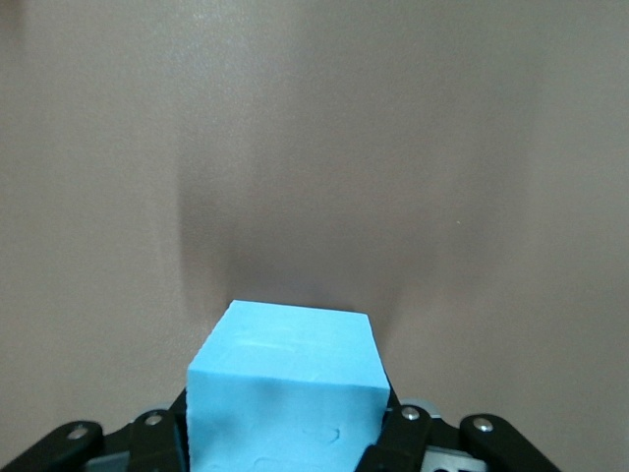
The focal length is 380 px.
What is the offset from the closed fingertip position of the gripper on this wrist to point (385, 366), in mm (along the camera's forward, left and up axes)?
(16, -43, -1)

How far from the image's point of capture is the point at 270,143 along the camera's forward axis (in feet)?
0.519

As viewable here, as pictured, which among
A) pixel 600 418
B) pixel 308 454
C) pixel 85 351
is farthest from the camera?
pixel 600 418

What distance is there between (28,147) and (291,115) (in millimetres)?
109

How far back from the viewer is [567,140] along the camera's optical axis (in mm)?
163

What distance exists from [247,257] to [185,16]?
99 millimetres

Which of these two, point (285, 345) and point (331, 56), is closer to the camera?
point (285, 345)

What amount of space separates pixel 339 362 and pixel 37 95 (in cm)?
15.7

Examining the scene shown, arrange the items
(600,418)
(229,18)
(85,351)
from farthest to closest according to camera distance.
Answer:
(600,418) → (85,351) → (229,18)

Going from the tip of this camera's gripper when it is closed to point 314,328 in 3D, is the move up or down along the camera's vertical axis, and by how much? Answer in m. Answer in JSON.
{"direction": "up", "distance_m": 0.024}

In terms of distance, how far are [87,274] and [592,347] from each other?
0.237 m

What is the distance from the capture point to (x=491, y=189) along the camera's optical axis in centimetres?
16.5

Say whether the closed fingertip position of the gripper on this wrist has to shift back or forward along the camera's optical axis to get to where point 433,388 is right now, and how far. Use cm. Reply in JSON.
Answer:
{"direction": "forward", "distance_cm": 1.9}

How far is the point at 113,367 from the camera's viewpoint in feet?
0.562

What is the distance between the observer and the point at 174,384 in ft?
0.571

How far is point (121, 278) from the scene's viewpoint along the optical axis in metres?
0.166

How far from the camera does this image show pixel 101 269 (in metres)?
0.165

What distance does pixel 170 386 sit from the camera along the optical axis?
17.4 centimetres

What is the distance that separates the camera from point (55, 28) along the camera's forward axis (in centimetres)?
14.7

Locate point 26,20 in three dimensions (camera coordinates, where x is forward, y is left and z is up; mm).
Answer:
(146, 112, 84)

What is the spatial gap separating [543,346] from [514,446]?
10.4 centimetres

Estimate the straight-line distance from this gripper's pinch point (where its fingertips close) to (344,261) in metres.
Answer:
0.055

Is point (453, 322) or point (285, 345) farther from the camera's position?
point (453, 322)

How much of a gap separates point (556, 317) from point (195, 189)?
17.6 centimetres

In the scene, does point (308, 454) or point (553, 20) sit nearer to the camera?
point (308, 454)

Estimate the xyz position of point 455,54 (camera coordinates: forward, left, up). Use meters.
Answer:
(0.154, -0.057, 0.075)

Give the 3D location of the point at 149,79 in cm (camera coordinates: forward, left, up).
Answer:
(15.2, 6.7, 6.4)
